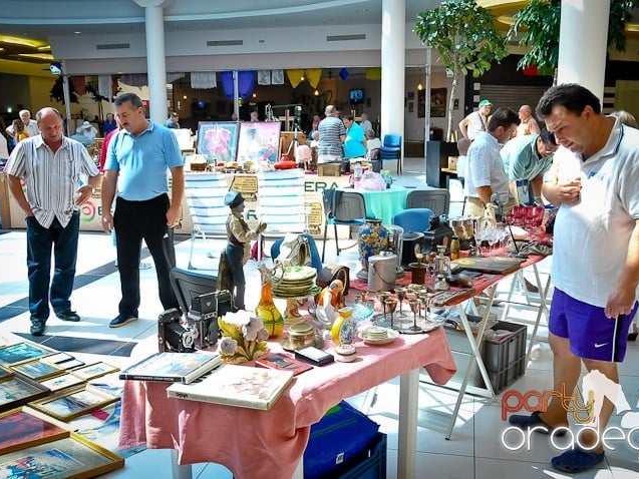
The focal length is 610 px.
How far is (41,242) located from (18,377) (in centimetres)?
117

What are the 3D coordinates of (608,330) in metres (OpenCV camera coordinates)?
(1.16, 0.36, 2.46)

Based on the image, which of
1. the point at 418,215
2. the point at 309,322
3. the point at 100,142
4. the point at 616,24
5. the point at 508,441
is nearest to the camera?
the point at 309,322

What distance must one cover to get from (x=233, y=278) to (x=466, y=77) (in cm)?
1671

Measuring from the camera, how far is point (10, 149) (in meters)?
12.3

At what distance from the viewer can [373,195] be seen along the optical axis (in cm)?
605

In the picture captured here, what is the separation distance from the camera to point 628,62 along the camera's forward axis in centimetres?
1870

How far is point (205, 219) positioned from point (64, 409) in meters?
3.22

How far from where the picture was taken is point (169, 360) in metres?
1.99

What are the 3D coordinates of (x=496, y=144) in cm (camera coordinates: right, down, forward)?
(119, -64, 413)

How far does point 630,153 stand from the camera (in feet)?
7.54

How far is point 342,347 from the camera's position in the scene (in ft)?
6.79

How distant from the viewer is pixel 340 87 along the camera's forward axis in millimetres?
22303

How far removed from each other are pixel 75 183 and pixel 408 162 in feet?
47.1

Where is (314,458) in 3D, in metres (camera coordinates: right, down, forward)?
(-0.02, 0.77, 2.14)

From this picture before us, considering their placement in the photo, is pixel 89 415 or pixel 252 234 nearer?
pixel 252 234

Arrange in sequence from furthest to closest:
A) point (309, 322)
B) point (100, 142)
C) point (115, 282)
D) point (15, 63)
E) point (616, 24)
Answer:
point (15, 63), point (100, 142), point (616, 24), point (115, 282), point (309, 322)

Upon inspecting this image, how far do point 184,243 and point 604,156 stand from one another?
19.0 ft

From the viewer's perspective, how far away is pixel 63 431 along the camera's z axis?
291cm

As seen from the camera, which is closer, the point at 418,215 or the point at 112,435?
the point at 112,435

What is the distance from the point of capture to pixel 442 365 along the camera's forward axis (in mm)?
2384

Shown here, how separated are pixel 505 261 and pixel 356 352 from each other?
145cm

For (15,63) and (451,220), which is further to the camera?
(15,63)
